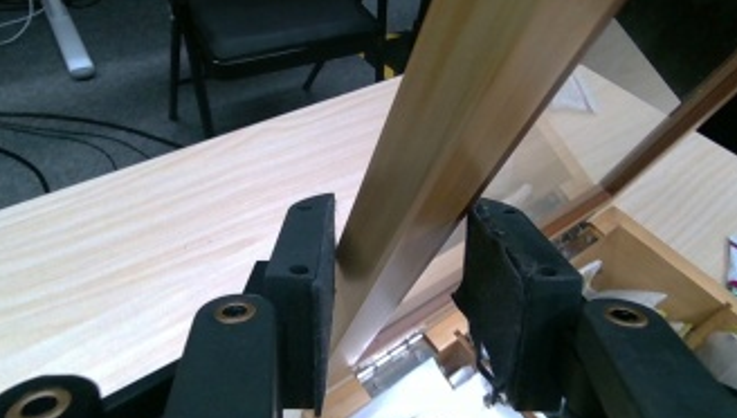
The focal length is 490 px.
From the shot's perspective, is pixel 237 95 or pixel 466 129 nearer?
pixel 466 129

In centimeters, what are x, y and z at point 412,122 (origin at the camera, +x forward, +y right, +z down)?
(7.9, 0.7, -1.4)

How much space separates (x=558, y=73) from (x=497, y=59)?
15mm

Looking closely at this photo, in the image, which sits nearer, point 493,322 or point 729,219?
point 493,322

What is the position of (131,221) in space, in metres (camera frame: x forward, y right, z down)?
(0.343, -0.169, 0.009)

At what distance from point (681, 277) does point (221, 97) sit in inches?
55.27

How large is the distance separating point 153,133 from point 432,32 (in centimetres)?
141.3

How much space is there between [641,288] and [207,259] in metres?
0.276

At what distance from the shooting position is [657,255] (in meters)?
0.282

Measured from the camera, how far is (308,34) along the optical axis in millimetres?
986

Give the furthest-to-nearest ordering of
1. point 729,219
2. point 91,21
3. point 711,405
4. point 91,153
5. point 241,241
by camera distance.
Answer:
point 91,21
point 91,153
point 729,219
point 241,241
point 711,405

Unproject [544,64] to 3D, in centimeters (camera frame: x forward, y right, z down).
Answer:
(6.8, 2.4, -2.0)

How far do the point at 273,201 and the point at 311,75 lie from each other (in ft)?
4.170

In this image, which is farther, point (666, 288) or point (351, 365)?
point (666, 288)

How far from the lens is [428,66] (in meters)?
0.071

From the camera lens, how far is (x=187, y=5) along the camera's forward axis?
0.880 metres

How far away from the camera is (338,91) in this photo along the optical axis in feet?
5.196

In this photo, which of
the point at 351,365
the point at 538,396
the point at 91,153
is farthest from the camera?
the point at 91,153

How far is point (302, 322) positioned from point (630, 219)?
279 millimetres

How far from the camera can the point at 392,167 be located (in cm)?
8.6

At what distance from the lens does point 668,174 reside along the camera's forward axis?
1.493 feet

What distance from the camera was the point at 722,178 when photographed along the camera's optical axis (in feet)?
1.503

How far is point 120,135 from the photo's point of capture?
1314 mm
